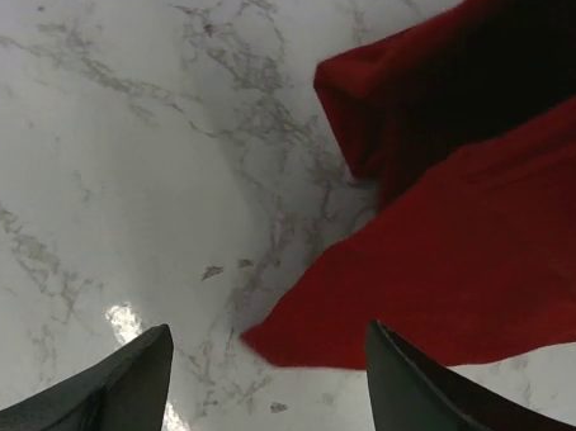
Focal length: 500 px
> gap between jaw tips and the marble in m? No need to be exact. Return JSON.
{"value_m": 0.18}
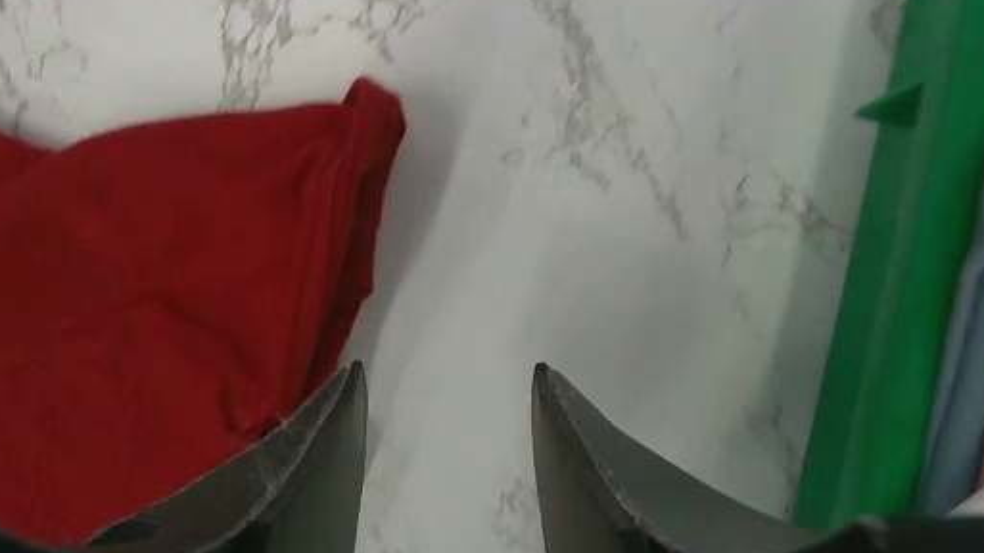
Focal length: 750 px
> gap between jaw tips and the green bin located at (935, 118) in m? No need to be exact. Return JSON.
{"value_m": 0.12}
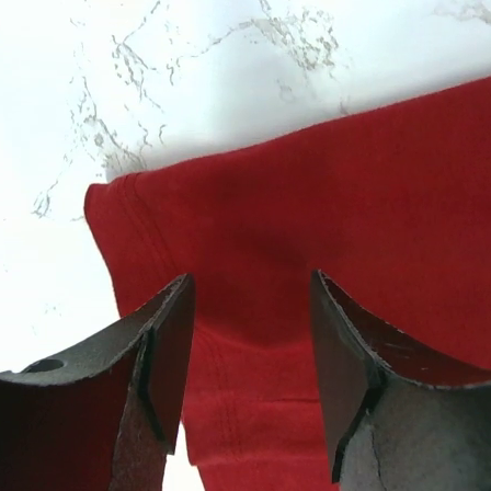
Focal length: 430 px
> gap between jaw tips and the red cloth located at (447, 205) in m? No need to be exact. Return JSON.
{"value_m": 0.07}
